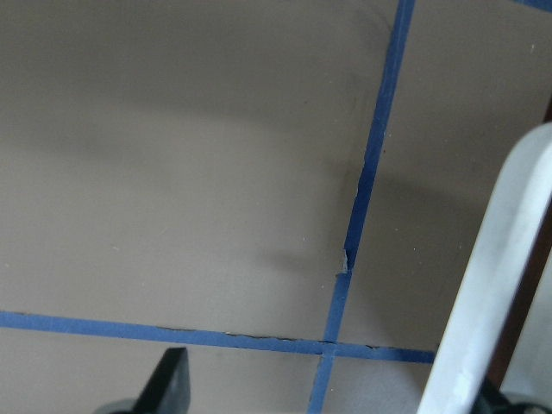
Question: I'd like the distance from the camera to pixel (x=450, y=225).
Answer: About 26.7 centimetres.

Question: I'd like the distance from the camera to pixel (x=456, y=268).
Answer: About 27.5 centimetres.

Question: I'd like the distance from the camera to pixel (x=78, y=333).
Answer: About 24.2 centimetres.

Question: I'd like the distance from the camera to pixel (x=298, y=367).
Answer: About 27.1 centimetres.

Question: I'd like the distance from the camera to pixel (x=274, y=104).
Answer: About 23.2 centimetres.

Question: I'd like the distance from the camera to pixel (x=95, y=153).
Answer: About 22.1 centimetres.

